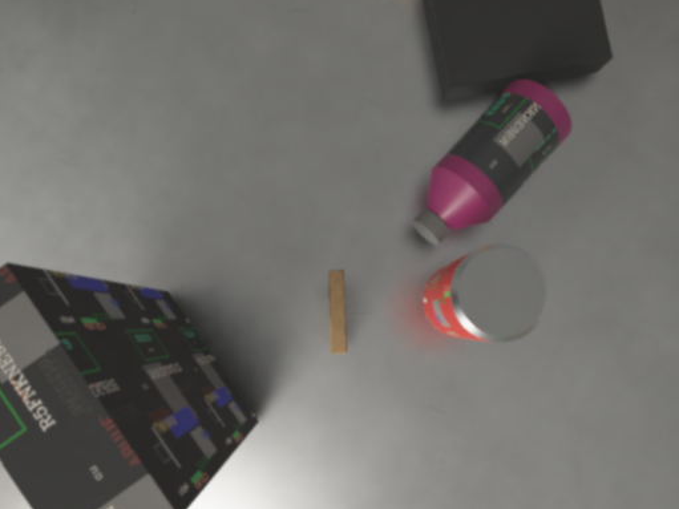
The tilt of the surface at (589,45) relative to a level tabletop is 0 deg.
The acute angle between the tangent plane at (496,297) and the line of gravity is 90 deg.
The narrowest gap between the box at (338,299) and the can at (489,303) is 70 mm.
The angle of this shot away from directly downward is 8 deg.
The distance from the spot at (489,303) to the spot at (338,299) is 108 mm.
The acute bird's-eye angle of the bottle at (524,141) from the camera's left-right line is 47 deg.
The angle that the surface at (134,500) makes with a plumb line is 90 deg.
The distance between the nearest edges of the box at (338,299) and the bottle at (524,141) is 74 mm.
